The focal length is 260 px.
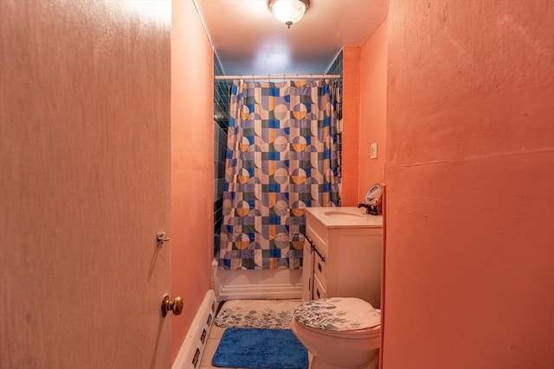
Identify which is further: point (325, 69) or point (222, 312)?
point (325, 69)

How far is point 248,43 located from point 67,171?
7.20ft

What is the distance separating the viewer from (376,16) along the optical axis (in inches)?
72.8

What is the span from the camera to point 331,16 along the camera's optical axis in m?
1.84

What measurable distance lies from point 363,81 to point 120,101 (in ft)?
7.02

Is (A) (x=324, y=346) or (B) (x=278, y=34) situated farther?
(B) (x=278, y=34)

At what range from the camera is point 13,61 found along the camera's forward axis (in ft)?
0.93

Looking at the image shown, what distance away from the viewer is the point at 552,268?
1.07 ft

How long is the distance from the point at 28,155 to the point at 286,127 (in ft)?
7.04

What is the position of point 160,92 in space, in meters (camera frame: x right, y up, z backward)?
(-0.30, 0.23, -0.67)

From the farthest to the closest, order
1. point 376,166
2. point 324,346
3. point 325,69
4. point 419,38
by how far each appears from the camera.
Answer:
point 325,69 → point 376,166 → point 324,346 → point 419,38

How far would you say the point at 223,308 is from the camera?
2.26 m

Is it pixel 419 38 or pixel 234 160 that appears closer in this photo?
pixel 419 38

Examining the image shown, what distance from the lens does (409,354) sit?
2.11 ft

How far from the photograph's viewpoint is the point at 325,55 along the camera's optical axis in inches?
97.0

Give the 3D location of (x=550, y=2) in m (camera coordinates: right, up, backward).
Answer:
(0.34, 0.23, -0.33)

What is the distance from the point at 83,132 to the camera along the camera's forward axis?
39cm

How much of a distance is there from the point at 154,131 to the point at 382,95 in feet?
5.68

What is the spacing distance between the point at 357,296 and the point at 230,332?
3.29 feet

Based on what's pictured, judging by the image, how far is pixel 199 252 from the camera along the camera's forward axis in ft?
6.20

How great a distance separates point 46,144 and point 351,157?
2205mm

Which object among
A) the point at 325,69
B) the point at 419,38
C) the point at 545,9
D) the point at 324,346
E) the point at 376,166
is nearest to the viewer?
the point at 545,9

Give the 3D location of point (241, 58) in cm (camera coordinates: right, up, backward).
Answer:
(-33, 121, -251)
